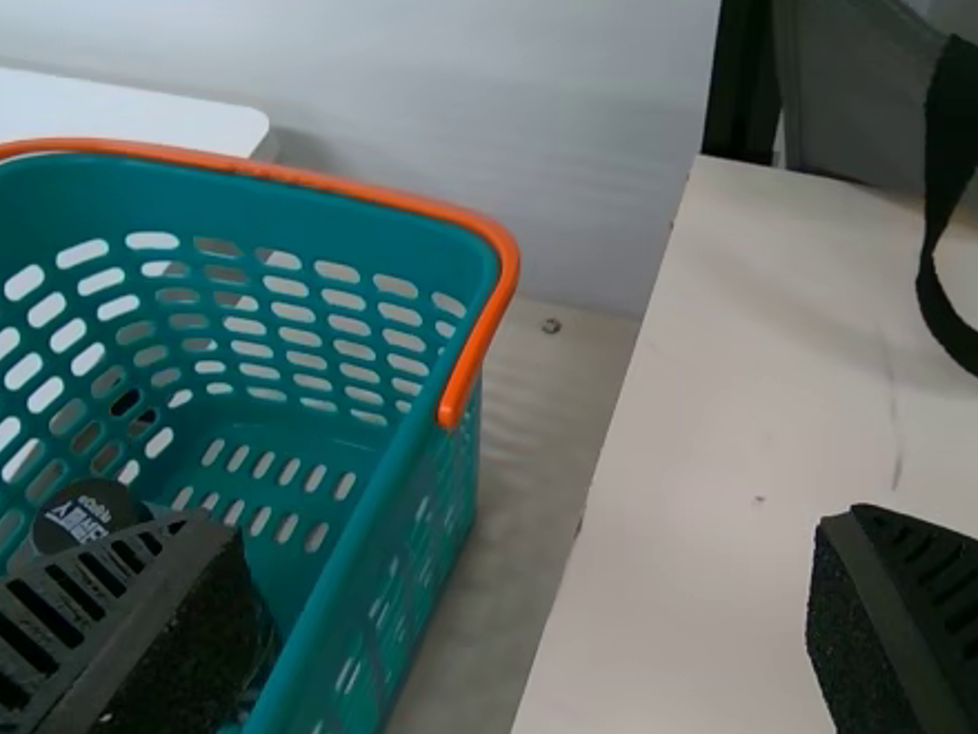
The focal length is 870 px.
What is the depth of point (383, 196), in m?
0.408
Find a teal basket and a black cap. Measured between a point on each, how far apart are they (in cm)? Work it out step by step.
Teal basket: pixel (212, 185), depth ≈ 42.4 cm
Black cap: pixel (90, 514), depth ≈ 32.7 cm
Difference across the image ≈ 15.5 cm
Depth difference = 42.4 - 32.7 = 9.7 cm
Straight-line distance = sqrt(difference across the image^2 + depth difference^2) = sqrt(15.5^2 + 9.7^2) = 18.3 cm
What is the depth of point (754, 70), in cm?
44.8
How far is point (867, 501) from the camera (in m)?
0.368
